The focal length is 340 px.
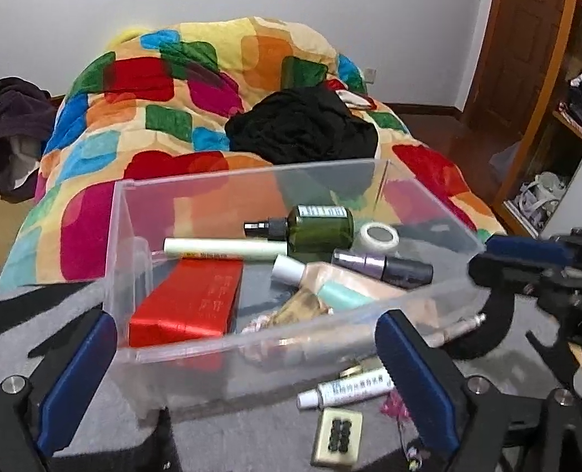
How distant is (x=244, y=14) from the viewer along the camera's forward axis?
139.3cm

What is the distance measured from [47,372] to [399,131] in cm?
82.2

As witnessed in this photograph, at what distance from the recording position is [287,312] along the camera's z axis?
23.5cm

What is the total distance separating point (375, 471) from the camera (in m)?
0.167

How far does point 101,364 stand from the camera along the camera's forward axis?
0.297ft

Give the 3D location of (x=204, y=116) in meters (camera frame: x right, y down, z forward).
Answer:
(-0.183, -0.259, 0.687)

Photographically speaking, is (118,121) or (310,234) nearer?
(310,234)

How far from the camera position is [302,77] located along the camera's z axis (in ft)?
2.680

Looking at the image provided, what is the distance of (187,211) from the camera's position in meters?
0.275

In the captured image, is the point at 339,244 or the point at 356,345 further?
the point at 339,244

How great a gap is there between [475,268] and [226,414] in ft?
0.550

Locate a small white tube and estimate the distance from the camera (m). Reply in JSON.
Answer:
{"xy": [344, 387], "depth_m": 0.199}

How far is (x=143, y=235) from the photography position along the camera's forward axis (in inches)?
10.89

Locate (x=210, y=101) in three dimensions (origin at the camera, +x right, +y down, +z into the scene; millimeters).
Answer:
(-175, -300, 702)

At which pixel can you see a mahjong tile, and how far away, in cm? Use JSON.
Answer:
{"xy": [339, 436], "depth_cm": 17.0}

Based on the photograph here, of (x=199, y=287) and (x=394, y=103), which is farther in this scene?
(x=394, y=103)

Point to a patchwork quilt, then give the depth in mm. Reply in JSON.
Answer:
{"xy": [158, 128], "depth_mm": 586}

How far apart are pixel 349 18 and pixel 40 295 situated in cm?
189.9

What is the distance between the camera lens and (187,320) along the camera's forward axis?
7.07 inches

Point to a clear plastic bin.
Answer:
(191, 361)

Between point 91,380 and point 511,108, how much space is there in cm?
240.7
